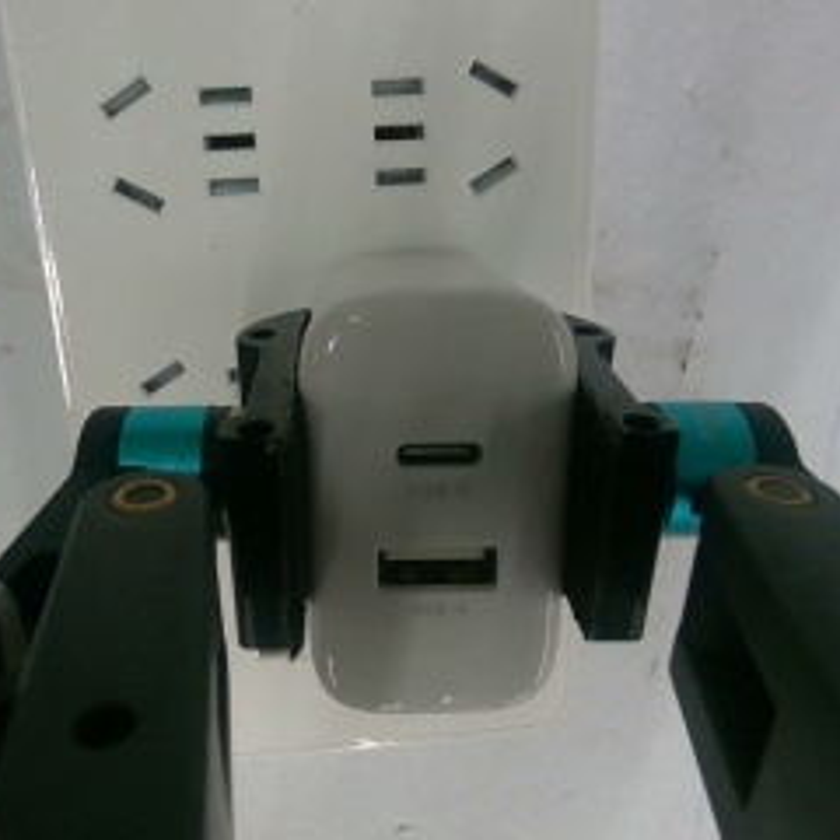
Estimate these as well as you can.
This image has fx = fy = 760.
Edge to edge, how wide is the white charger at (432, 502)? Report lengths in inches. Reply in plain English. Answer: The white charger at (432, 502) is approximately 1.2 inches in width.
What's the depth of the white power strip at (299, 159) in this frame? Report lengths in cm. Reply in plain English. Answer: In camera coordinates, the white power strip at (299, 159) has a depth of 11.4 centimetres.
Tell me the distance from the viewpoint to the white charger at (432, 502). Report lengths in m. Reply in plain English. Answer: The distance from the camera to the white charger at (432, 502) is 0.092 metres.
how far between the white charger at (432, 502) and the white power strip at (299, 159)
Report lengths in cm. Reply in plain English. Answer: The real-world distance between the white charger at (432, 502) and the white power strip at (299, 159) is approximately 5.6 centimetres.
